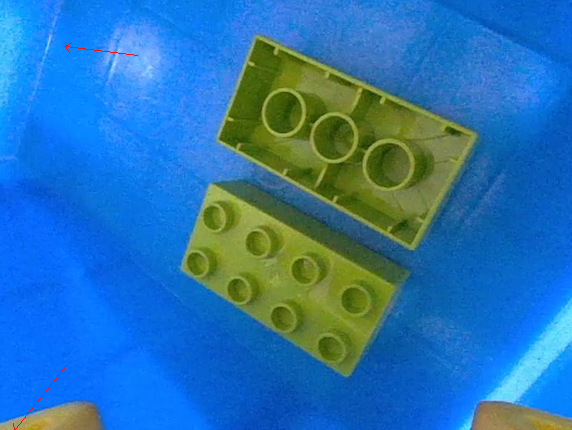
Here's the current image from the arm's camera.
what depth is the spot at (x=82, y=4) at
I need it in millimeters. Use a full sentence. The spot at (x=82, y=4) lies at roughly 188 mm from the camera.
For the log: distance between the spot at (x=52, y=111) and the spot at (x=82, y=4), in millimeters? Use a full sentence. Between the spot at (x=52, y=111) and the spot at (x=82, y=4), the distance is 44 mm.
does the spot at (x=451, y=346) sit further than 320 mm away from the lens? No.
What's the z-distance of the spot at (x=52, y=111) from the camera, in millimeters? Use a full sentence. From the lens, the spot at (x=52, y=111) is about 202 mm away.
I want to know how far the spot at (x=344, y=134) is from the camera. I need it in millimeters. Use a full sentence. Judging by eye, the spot at (x=344, y=134) is 136 mm from the camera.
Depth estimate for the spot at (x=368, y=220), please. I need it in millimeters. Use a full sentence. The distance from the camera to the spot at (x=368, y=220) is 128 mm.
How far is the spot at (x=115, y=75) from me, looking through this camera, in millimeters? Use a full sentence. The distance between the lens and the spot at (x=115, y=75) is 186 mm.
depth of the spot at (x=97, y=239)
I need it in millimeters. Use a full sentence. From the viewpoint of this photo, the spot at (x=97, y=239) is 192 mm away.
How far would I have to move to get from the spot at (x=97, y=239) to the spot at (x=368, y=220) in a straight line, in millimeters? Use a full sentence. distance from the spot at (x=97, y=239) to the spot at (x=368, y=220) is roughly 116 mm
